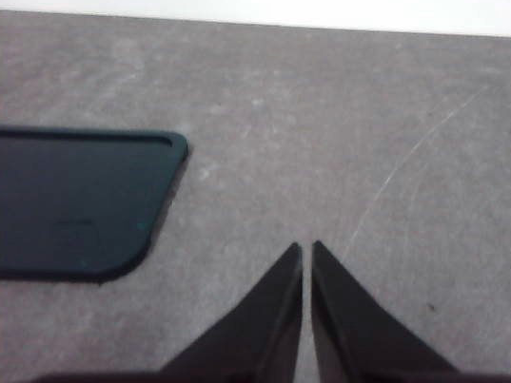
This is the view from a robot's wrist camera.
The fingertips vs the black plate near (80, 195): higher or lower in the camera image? Lower.
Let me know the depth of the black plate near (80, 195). 31.2 centimetres.
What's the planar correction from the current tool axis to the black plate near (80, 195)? Left by 16.3 centimetres, then down by 6.9 centimetres.
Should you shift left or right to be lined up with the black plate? Left.
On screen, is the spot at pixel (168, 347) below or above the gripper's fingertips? Below.
